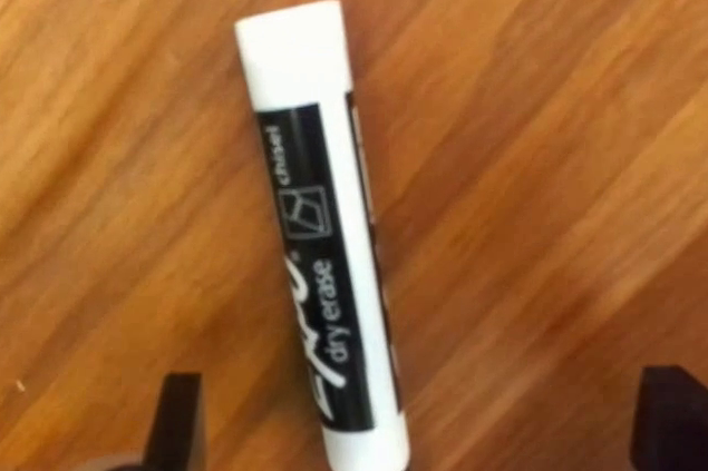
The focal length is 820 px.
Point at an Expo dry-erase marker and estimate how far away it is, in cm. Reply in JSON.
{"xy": [333, 262], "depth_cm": 15.1}
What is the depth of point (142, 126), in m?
0.16
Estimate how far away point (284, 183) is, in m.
0.15
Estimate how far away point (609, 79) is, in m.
0.15
